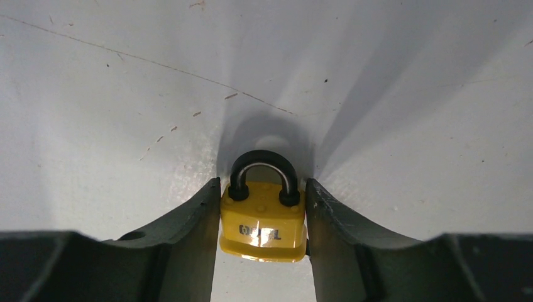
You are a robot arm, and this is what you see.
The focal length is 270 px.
Question: In a straight line, how far is the padlock seen at column 263, row 236 from the fingertips? Answer in centimetres. Reply in plain English.
Answer: Measured from the fingertips, the padlock seen at column 263, row 236 is 2.7 cm away.

